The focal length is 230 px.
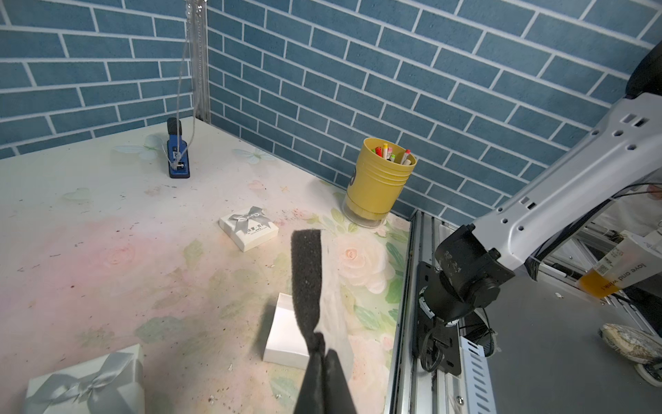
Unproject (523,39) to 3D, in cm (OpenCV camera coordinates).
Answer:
(36.7, -31.4, 42.6)

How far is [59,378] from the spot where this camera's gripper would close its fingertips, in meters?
0.255

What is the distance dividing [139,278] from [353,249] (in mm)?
343

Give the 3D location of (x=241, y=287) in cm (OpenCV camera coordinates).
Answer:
(-11.9, 8.9, 33.8)

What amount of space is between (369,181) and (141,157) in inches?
18.73

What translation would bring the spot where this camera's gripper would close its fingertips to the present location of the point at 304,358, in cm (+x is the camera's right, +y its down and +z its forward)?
(-2.2, 10.1, 17.9)

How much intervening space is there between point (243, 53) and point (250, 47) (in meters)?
0.026

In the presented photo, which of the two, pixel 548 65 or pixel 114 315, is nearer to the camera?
pixel 114 315

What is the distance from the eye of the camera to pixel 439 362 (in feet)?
1.081

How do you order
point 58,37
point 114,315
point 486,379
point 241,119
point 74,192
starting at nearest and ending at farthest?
point 114,315
point 486,379
point 74,192
point 58,37
point 241,119

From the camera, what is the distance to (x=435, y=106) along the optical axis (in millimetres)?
524

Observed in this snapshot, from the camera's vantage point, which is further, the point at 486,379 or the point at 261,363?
the point at 486,379

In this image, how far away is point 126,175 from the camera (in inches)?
17.15

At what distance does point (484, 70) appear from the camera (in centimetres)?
46.6

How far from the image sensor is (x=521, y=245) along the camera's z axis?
281mm

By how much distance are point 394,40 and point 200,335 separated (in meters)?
0.612

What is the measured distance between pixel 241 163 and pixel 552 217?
0.579 metres

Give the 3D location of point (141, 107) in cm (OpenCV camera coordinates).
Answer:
(-45.8, -27.0, 58.4)

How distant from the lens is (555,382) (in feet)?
1.234

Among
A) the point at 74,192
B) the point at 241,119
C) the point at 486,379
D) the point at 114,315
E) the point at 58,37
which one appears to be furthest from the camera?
the point at 241,119

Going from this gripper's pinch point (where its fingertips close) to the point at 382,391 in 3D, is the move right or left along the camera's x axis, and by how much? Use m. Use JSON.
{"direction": "right", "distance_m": 0.075}

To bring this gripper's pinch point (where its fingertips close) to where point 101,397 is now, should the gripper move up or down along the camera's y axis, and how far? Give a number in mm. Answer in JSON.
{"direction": "down", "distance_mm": 84}

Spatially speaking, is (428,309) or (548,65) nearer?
(428,309)

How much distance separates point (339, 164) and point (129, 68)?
534 millimetres

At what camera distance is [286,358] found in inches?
10.66

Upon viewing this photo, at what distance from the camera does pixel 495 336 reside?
0.407 meters

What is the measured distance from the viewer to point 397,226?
22.67 inches
